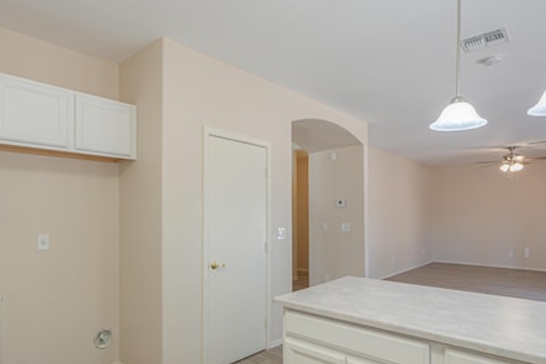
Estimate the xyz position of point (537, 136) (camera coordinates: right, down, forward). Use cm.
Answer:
(444, -73, 634)

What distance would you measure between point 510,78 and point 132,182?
3680 millimetres

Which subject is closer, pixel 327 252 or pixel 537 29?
pixel 537 29

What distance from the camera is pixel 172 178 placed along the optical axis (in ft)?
8.76

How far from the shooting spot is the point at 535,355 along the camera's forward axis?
3.97ft

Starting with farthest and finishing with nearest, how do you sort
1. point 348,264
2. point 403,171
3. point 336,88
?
point 403,171 → point 348,264 → point 336,88

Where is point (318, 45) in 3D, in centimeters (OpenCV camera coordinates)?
(35, -108, 293)

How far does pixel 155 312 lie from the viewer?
257 cm

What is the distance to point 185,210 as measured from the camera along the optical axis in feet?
9.04

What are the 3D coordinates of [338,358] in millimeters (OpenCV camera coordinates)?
(312, 856, 1665)

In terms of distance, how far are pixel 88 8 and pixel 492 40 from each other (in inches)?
115

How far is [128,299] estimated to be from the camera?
112 inches

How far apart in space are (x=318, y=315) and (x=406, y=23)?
2102mm

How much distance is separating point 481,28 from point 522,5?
0.91 feet

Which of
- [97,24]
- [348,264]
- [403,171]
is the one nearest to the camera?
[97,24]

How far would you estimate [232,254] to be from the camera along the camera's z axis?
10.2 feet

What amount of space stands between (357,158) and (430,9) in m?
3.01

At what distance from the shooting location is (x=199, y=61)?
2959 mm

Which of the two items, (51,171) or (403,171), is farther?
(403,171)

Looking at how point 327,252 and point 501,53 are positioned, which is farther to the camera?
point 327,252

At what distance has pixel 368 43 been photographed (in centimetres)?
291

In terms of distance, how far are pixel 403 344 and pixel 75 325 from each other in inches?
98.4

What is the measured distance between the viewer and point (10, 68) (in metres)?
2.48
